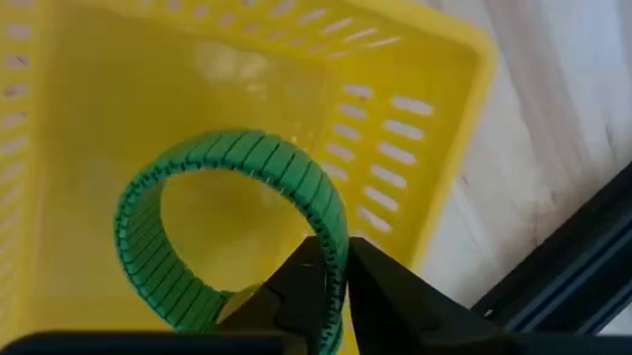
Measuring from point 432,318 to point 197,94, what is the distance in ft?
0.312

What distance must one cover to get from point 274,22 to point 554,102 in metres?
0.154

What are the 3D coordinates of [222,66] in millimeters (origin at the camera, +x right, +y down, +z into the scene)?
(-30, -35, 122)

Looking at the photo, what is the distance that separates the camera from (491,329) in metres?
0.061

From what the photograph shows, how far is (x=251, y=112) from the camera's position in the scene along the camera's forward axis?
0.130m

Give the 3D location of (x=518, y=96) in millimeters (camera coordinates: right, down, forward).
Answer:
(91, -36, 180)

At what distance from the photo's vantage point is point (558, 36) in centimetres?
17.7

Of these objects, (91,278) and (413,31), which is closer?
(413,31)

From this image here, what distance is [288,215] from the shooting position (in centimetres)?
14.7

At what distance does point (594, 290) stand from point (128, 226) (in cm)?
26.0

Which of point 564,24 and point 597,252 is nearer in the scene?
point 564,24

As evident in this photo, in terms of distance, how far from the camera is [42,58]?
0.103m

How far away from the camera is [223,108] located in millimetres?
127

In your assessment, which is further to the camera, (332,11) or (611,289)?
(611,289)

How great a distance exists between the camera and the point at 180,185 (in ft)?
0.419

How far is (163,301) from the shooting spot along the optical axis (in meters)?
0.109

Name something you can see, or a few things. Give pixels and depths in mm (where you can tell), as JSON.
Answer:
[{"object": "green band", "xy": [239, 160]}, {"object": "yellow basket", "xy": [431, 112], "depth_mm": 105}]

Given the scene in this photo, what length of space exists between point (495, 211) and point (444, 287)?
0.047 metres
